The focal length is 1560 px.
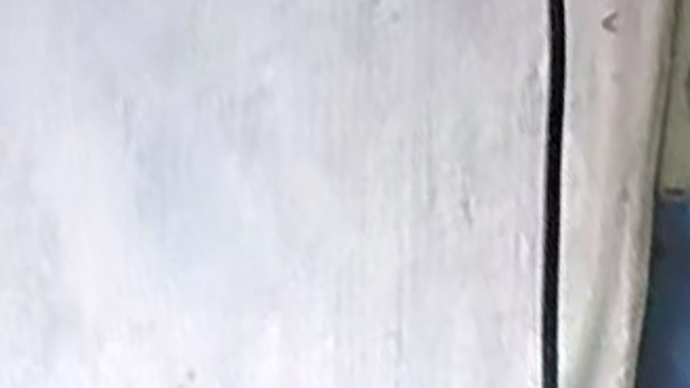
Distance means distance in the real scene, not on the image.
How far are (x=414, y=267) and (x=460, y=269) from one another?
0.047ft

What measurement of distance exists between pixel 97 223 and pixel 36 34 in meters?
0.063

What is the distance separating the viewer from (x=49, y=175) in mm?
490

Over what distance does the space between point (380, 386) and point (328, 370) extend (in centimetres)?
1.8

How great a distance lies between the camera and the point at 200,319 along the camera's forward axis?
50.1 centimetres

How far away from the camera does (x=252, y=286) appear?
49.2 centimetres

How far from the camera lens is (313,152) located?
0.471 metres

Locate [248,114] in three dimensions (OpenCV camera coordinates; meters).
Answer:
(-0.029, -0.024, 0.468)

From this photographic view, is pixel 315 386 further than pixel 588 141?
Yes

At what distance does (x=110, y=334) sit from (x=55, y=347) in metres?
0.020

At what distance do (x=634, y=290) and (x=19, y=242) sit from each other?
0.193 meters

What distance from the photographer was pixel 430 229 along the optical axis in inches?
18.64

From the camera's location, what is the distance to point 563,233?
45.8 cm

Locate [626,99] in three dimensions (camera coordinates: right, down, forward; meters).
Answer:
(0.080, -0.027, 0.441)

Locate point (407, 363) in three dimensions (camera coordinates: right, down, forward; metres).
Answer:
(0.020, 0.054, 0.493)

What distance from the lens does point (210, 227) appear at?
1.601 feet

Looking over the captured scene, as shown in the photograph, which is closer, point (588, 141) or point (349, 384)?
point (588, 141)

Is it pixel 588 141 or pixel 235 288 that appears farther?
pixel 235 288

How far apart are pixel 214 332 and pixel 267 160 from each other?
64mm

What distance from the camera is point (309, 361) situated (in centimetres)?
49.8

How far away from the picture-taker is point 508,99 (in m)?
0.451
